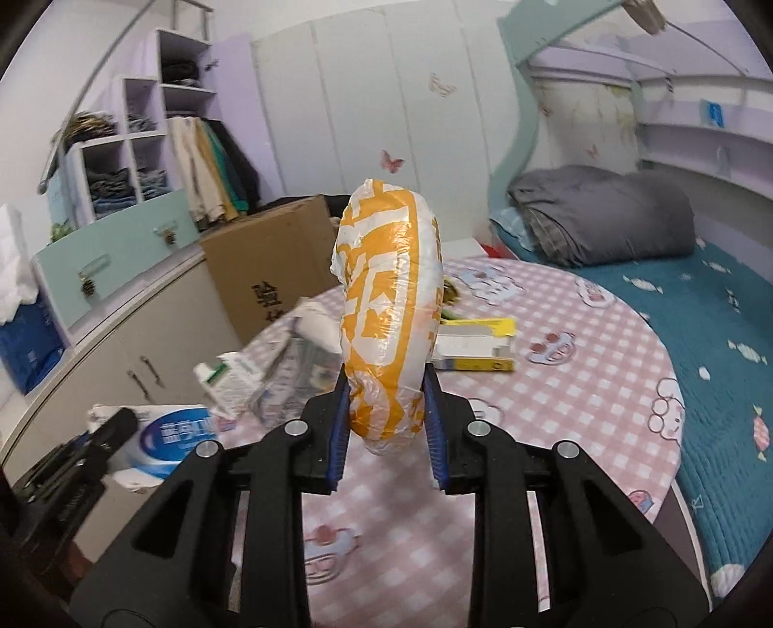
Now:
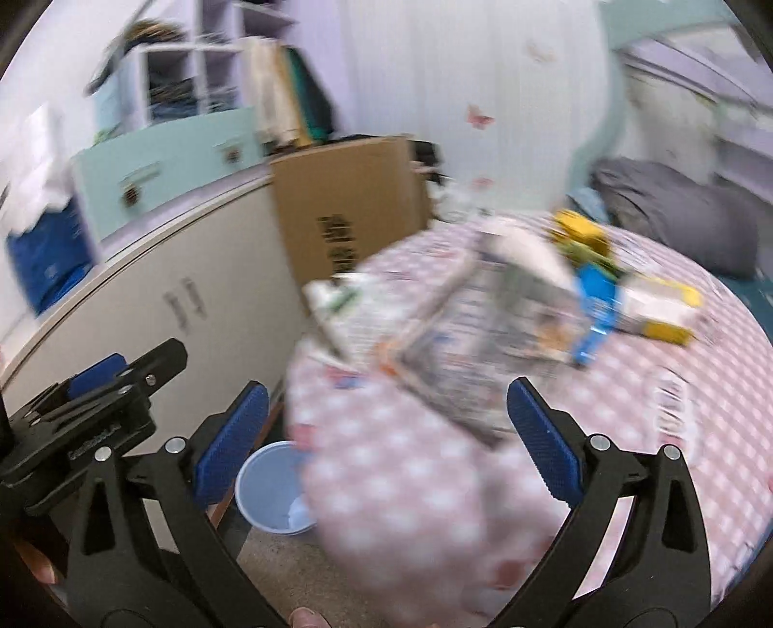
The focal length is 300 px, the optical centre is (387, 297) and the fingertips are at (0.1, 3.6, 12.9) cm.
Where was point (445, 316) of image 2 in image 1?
[272, 379]
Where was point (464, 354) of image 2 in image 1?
[278, 404]
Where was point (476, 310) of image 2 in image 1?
[289, 373]
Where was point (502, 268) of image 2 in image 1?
[302, 342]
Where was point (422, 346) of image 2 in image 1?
[257, 401]
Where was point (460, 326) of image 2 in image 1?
[278, 385]
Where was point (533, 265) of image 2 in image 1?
[316, 338]
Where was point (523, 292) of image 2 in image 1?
[312, 359]
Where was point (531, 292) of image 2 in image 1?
[315, 358]
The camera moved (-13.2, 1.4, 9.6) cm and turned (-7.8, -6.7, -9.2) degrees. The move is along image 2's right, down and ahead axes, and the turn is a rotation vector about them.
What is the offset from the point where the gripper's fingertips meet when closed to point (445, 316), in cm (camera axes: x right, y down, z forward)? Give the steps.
In image 1: (272, 379)
Lens distortion: too large to triangulate
Depth by eye ≈ 20.8 cm
Right of the camera = (x - centre x) * depth / focal length = (445 - 387) * 20.8 / 300 = 4.0 cm
Down from the camera = (y - centre y) * depth / focal length = (316 - 297) * 20.8 / 300 = 1.3 cm
From the fingertips = (right, down, depth) - fingertips = (4.0, 1.3, 20.8) - (0.1, 3.6, 12.9) = (3.9, -2.3, 7.9) cm
Would closing now pinch that exact spot? no
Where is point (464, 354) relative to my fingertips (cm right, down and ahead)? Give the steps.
In image 1: (278, 404)
Lens distortion: too large to triangulate
Depth by eye ≈ 18.4 cm
Right of the camera ≈ 4.9 cm
Down from the camera ≈ 3.6 cm
From the fingertips = (right, down, depth) - fingertips = (4.9, 3.6, 18.4) - (0.1, 3.6, 12.9) = (4.8, 0.0, 5.5) cm
Would closing now pinch that exact spot? no
